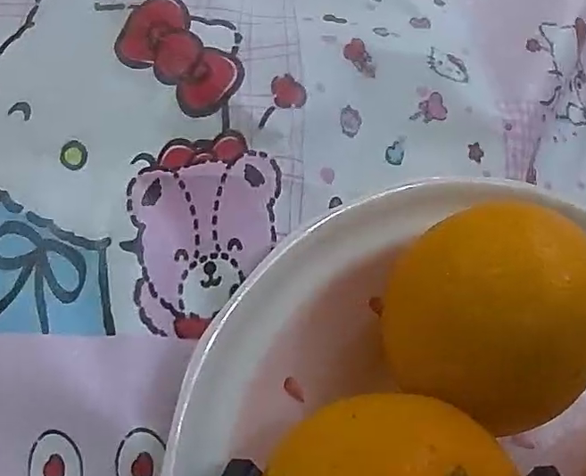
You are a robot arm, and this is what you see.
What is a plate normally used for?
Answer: It is normally used to hold or serve food.
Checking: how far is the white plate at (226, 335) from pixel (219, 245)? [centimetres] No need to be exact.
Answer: Around 3 centimeters.
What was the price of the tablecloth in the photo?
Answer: Can't tell from the photo.
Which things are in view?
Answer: Two oranges, a white plate and a cartoon-patterned tablecloth.
